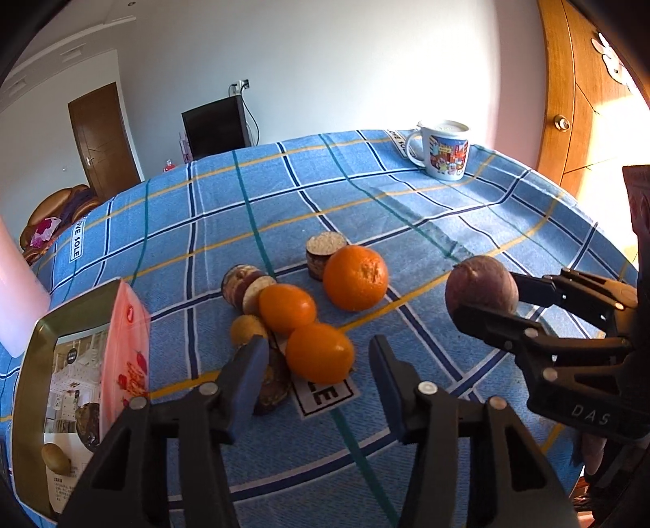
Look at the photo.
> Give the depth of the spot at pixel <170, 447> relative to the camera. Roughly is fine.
approx. 11 centimetres
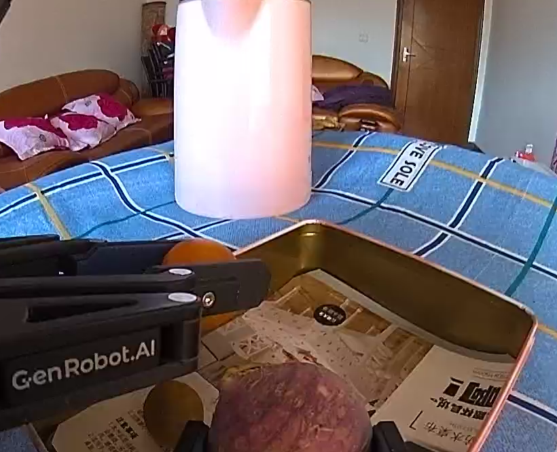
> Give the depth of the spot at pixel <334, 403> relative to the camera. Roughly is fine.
approx. 10 centimetres
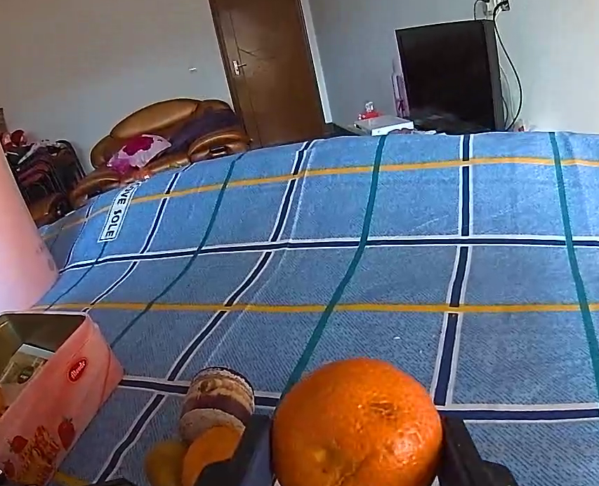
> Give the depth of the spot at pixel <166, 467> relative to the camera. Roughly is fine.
approx. 16 centimetres
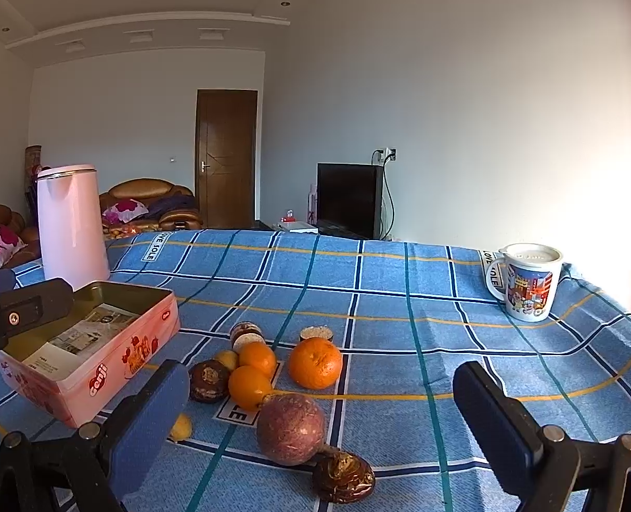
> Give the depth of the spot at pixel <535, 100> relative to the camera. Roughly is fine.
approx. 92 centimetres
